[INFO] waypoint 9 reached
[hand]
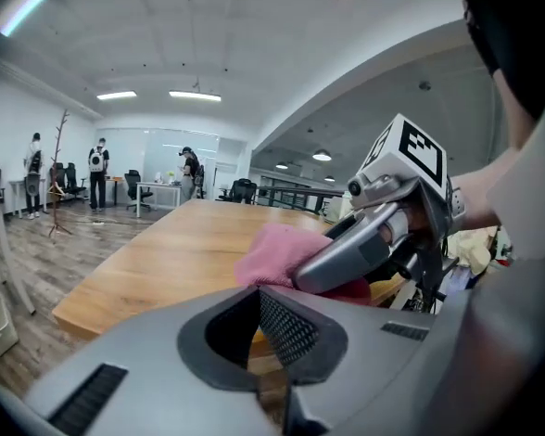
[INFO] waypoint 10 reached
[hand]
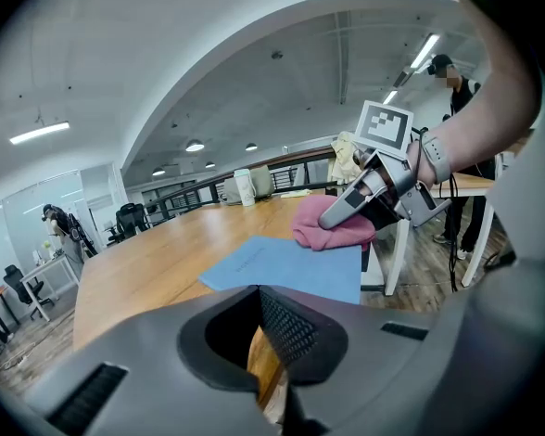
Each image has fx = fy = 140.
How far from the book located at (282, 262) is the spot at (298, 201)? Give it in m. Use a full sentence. The distance of the spot at (298, 201) from the book located at (282, 262) is about 0.42m.
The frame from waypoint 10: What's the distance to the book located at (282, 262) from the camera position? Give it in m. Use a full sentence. The camera is separated from the book located at (282, 262) by 0.20m.
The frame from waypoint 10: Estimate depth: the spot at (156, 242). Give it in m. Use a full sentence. The range from the camera to the spot at (156, 242) is 0.44m.
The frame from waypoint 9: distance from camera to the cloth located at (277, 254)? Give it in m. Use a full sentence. Looking through the camera, the cloth located at (277, 254) is about 0.12m away.
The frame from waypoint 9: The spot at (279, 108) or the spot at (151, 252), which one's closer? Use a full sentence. Between the spot at (151, 252) and the spot at (279, 108), the one that comes first in depth is the spot at (151, 252).
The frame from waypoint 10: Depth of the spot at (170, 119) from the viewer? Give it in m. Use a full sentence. The image puts the spot at (170, 119) at a depth of 2.82m.
